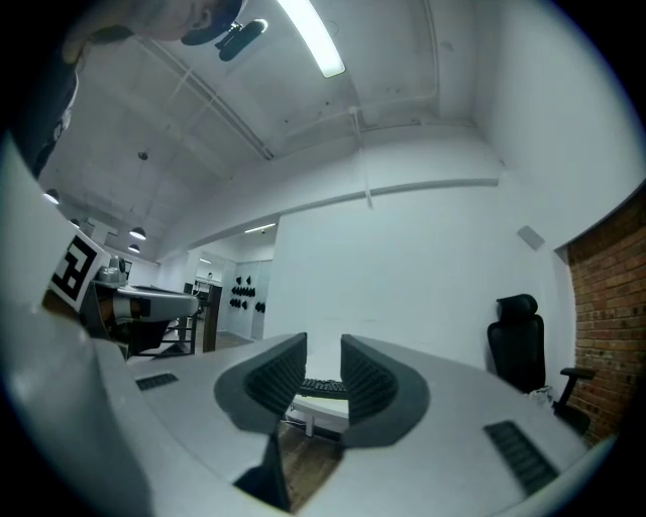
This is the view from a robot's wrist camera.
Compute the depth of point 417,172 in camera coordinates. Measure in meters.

1.172 meters.

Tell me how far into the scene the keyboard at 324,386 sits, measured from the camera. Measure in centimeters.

Depth: 55.3 centimeters.

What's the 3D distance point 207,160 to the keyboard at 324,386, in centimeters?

~416.6 centimeters

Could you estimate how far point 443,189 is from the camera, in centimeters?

It's 108.1 centimeters away.

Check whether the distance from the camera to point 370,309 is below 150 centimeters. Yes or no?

Yes.

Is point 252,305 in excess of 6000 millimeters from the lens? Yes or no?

No.

